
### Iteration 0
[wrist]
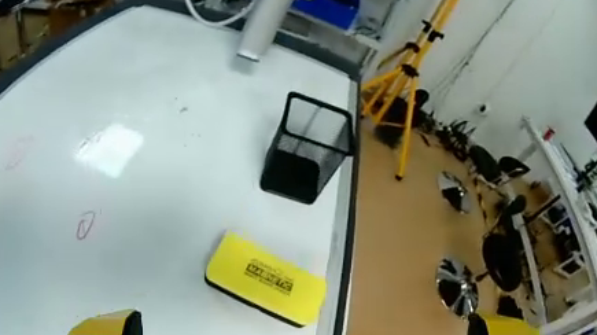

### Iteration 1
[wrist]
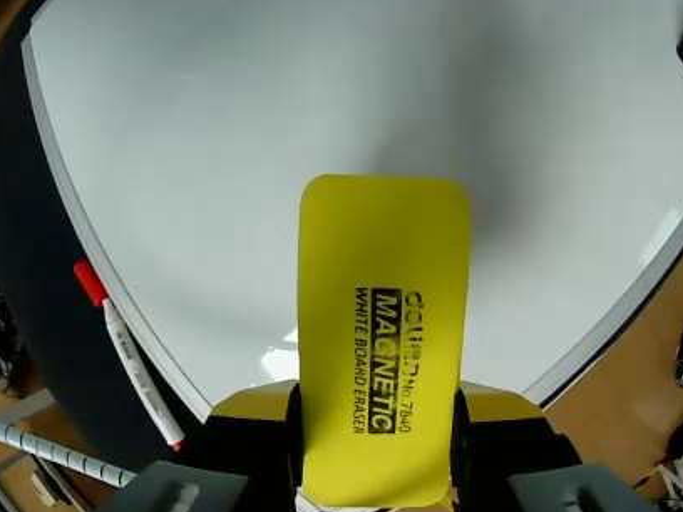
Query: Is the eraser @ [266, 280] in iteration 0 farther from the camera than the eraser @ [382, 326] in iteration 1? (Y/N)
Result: Y.
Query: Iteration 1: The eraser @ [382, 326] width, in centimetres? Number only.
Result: 4.4
